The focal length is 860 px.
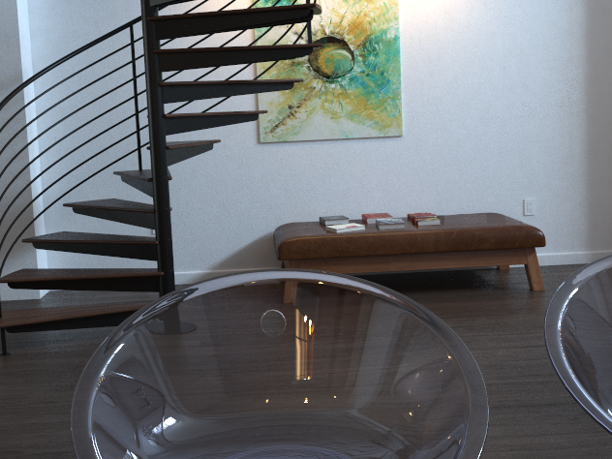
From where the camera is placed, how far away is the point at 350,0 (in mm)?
6434

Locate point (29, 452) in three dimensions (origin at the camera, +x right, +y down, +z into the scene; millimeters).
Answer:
(-1076, 869, 3317)

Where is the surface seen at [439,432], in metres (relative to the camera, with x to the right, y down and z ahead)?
(0.17, 0.26, 1.12)

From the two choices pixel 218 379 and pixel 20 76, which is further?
pixel 20 76

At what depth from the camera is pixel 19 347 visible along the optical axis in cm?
492

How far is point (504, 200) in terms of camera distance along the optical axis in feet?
22.0

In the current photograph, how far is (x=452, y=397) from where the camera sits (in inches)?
44.7

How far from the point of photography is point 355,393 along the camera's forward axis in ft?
4.18

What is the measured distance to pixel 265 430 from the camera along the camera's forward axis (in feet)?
4.13

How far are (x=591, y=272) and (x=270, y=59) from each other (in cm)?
394

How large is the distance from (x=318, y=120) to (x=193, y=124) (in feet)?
5.00

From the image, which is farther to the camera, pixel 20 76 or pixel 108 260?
pixel 108 260

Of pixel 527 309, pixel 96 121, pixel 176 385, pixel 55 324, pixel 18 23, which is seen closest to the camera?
pixel 176 385

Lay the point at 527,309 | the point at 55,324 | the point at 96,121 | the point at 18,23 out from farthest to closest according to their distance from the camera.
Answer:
the point at 96,121 → the point at 18,23 → the point at 527,309 → the point at 55,324

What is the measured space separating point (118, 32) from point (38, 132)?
1138 millimetres

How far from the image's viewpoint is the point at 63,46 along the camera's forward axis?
635cm

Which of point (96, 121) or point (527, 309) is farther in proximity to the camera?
point (96, 121)

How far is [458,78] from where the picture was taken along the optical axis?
6571 millimetres

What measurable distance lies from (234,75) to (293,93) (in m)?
0.76

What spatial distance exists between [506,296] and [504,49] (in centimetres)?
200

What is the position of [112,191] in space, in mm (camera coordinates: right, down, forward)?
(-1480, -293, 6516)

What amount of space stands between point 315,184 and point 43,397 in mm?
3137

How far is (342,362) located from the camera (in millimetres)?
1290
